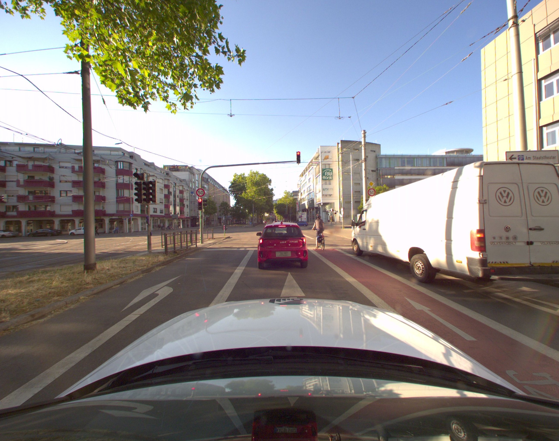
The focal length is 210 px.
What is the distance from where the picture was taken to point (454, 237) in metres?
4.16

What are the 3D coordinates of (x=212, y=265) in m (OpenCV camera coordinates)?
(-2.47, 1.59, 7.29)

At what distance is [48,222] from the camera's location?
43.7 meters

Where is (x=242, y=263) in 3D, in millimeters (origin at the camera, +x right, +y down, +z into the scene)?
(-1483, 1565, 7494)

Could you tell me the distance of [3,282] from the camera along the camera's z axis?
512 cm

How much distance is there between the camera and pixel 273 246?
6.44 metres

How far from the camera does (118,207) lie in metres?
41.8

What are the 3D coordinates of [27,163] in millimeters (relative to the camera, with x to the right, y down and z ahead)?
(-48146, -10254, 39272)

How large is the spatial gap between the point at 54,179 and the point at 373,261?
5803 centimetres

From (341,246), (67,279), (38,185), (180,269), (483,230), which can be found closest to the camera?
(483,230)

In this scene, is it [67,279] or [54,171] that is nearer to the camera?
[67,279]

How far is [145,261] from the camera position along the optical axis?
7.42 meters

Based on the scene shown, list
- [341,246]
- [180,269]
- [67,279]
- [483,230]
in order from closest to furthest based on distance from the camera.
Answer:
[483,230] → [67,279] → [180,269] → [341,246]

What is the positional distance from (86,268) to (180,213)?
70398 mm

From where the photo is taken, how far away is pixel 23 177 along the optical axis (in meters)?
39.1

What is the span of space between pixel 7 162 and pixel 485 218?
6869 centimetres

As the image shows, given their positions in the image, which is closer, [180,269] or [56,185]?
[180,269]

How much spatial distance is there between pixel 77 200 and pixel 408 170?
83586 mm

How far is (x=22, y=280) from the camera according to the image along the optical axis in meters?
5.18

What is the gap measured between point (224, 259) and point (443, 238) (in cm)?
702

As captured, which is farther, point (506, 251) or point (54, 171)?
point (54, 171)

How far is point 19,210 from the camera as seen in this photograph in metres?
39.0

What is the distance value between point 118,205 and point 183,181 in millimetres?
38655
